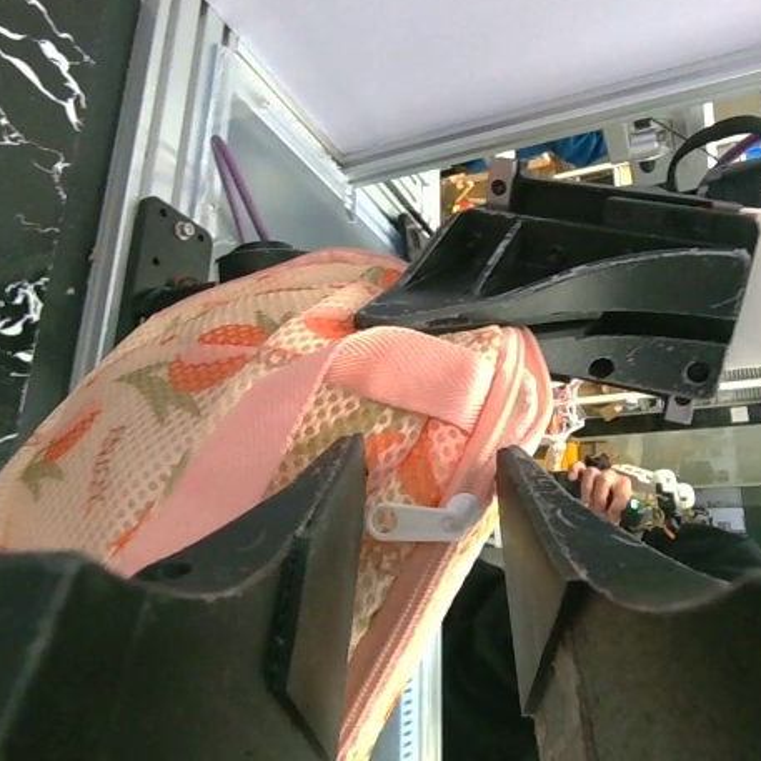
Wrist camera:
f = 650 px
To grasp the bag located at (208, 412), the jaws have to slide left.
The distance between the lens and the bag located at (208, 412) is 15.4cm.
